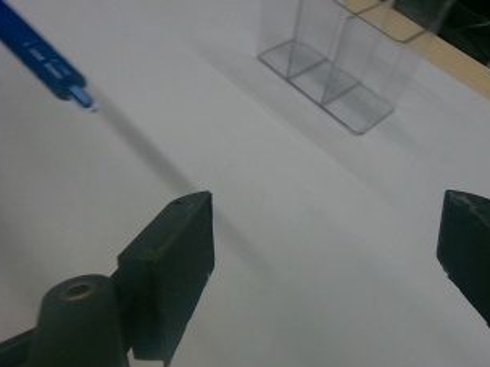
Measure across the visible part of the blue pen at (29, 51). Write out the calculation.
Actual span ≈ 1.0 cm
Edges: (20, 61), (42, 39)
Span in the image = sqrt((42 - 20)^2 + (61 - 39)^2) = 31 px
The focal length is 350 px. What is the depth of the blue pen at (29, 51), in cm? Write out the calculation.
Depth = focal length * actual span / span in the image = 350 * 1.0 / 31 = 11.3 cm
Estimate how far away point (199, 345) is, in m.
0.183
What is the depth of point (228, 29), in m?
0.340
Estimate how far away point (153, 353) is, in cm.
6.9
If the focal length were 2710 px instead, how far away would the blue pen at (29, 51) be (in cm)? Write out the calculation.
Depth = focal length * actual span / span in the image = 2710 * 1.0 / 31 = 87.4 cm
